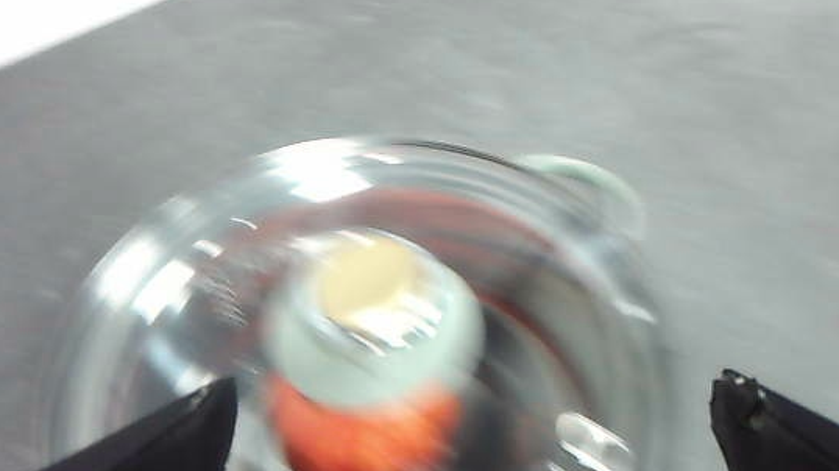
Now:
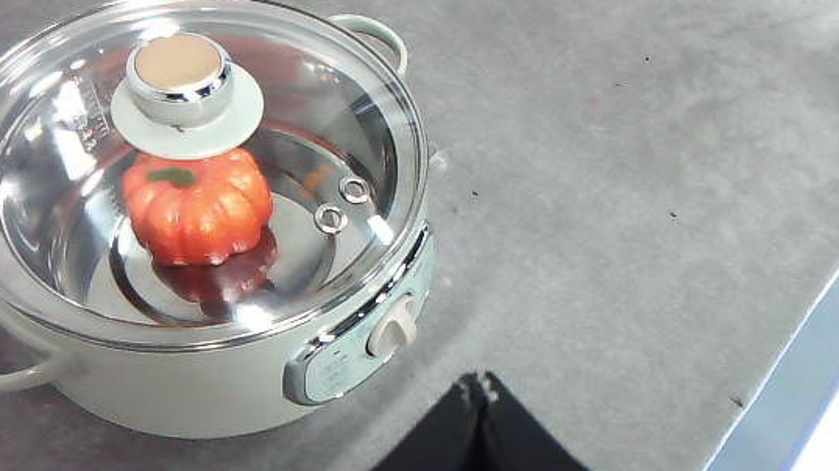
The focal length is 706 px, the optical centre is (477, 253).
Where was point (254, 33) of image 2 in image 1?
[444, 191]
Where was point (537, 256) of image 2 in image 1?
hidden
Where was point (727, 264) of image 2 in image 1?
out of view
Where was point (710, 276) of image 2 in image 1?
out of view
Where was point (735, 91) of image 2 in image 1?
out of view
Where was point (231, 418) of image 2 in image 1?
out of view
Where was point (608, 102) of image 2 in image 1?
out of view
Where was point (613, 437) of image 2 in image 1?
out of view
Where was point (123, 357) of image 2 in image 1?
out of view
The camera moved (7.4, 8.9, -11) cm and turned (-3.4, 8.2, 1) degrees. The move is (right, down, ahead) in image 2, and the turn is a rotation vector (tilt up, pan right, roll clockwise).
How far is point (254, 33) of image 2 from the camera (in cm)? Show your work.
Match in image 1: (444, 191)
Lens distortion: small
Corrected for the turn = (444, 191) rotated by (3.4, -8.2, -1) degrees = (339, 148)
Parallax in y = 148 − 33 = 115 px
Pixels from centre = 148 − 253 = -105 px
Depth = (focal length × move down − pixels from centre × move ahead) / parallax = (706 × 8.9 − (-105) × (-11)) / 115 = (6283.4 − 1155) / 115 = 5128.4 / 115 = 44.6 cm
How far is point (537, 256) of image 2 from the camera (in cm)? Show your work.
Match in image 1: hidden, so can't triangulate
Depth ≈ 53.8 cm
